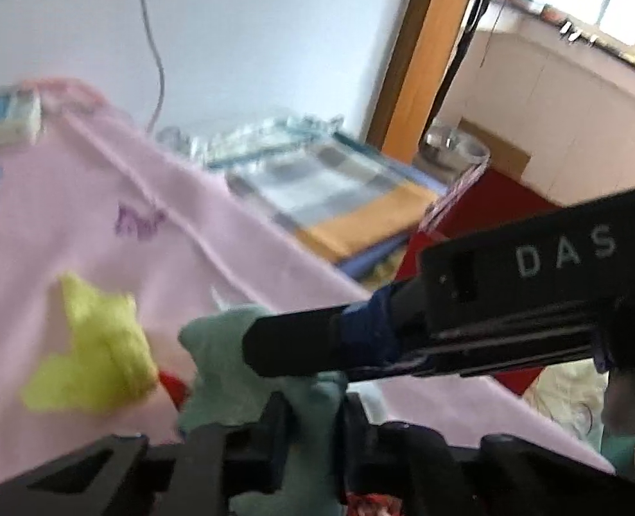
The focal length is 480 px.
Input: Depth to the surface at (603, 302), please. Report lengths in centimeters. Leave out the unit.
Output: 8.5
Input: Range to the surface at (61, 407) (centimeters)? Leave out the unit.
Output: 24.0
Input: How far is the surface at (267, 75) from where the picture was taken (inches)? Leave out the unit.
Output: 37.5
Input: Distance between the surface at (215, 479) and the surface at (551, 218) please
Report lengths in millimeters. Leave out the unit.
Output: 80
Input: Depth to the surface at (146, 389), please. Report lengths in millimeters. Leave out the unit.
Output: 245
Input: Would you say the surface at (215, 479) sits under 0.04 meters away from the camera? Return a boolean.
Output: False
